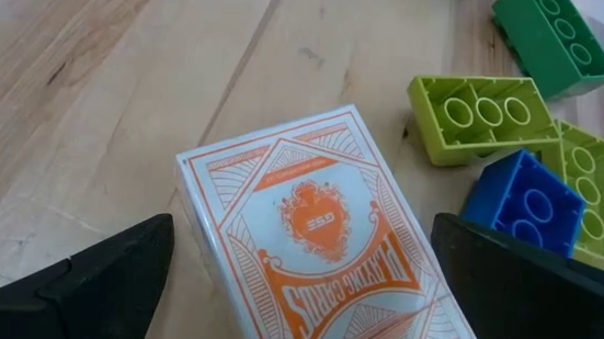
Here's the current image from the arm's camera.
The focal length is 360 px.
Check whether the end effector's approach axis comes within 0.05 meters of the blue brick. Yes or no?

no

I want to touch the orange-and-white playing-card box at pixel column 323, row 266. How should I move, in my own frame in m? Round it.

Along the gripper's own axes, the orange-and-white playing-card box is offset from the fingertips by 0.00 meters right, 0.01 meters down and 0.01 meters back.

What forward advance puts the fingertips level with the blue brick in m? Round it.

The along-axis distance from the fingertips to the blue brick works out to 0.02 meters.

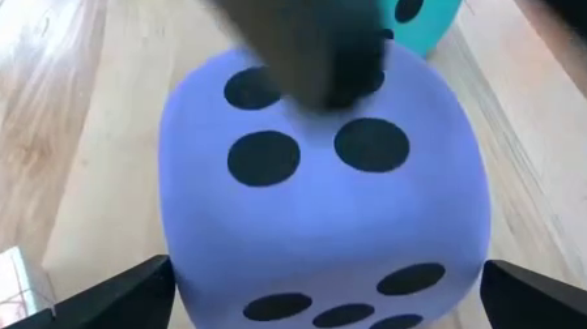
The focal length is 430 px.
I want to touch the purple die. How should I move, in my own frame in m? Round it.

Along the gripper's own axes, the purple die is offset from the fingertips by 0.00 meters left, 0.02 meters up and 0.00 meters back.

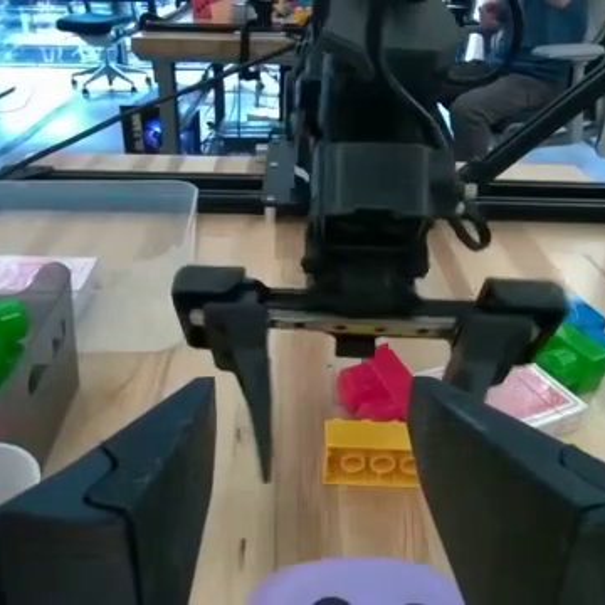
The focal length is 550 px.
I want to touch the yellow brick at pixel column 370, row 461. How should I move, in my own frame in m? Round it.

Along the gripper's own axes, the yellow brick at pixel column 370, row 461 is offset from the fingertips by 0.04 meters right, 0.12 meters down and 0.15 meters forward.

